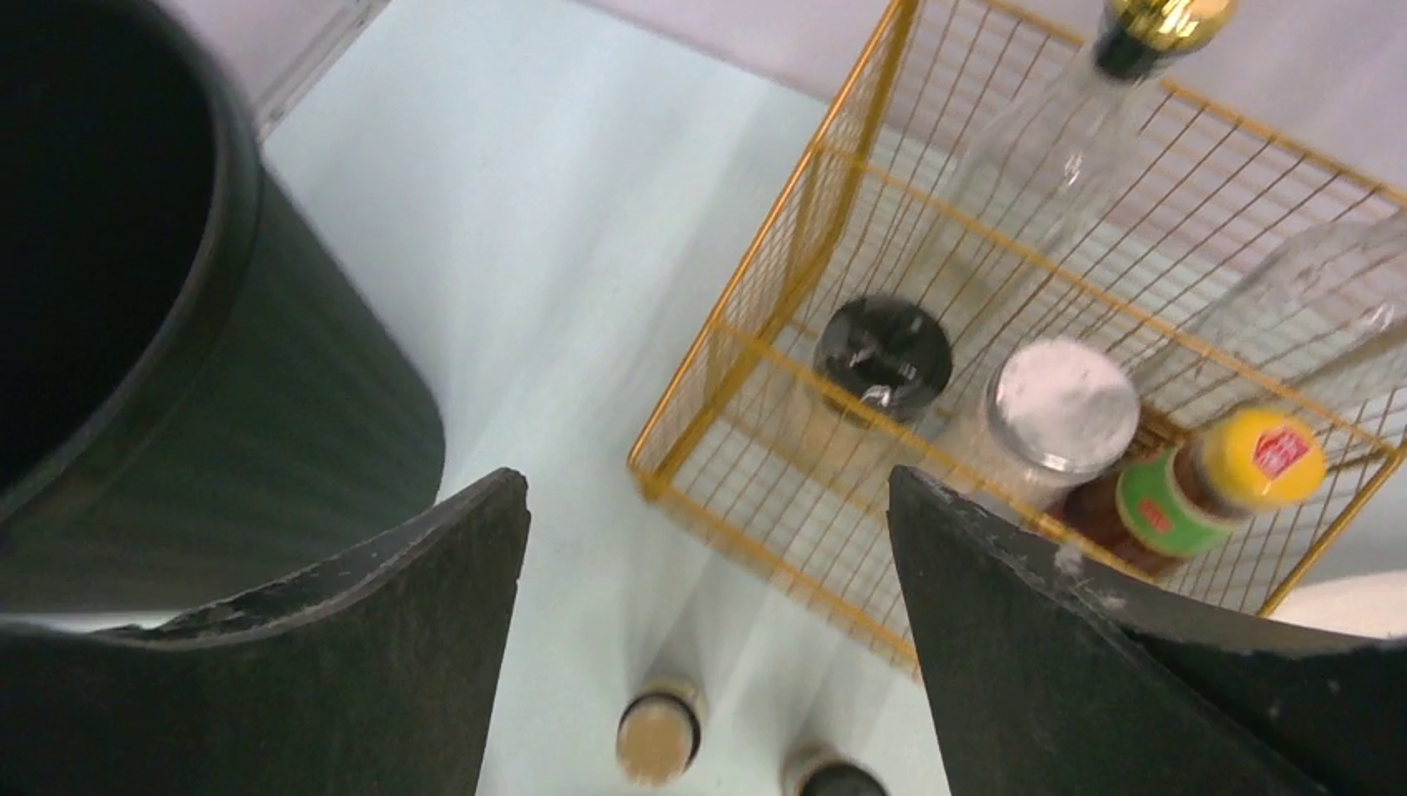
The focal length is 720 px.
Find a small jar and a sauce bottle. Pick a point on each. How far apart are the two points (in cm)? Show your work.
Small jar: pixel (1042, 430), depth ≈ 27.8 cm
Sauce bottle: pixel (1160, 509), depth ≈ 27.0 cm
Difference in the image plane ≈ 5.1 cm
Depth difference = 27.8 - 27.0 = 0.8 cm
Total distance = √(difference in the image plane² + depth difference²) = √(5.1² + 0.8²) = 5.2 cm
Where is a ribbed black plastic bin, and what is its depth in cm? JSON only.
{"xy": [221, 435], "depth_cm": 23.5}
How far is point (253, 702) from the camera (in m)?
0.06
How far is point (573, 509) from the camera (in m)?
0.45
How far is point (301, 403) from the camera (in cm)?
27.4
